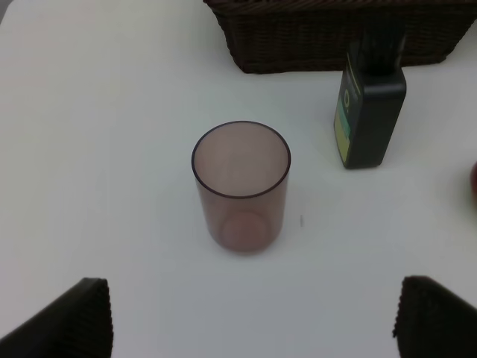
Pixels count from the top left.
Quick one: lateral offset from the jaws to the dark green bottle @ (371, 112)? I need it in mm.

right 104

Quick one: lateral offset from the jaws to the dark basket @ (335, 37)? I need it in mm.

right 97

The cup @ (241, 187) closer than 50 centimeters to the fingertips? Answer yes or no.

yes

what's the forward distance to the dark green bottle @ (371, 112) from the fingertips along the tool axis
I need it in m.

0.263

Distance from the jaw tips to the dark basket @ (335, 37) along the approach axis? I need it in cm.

40.0

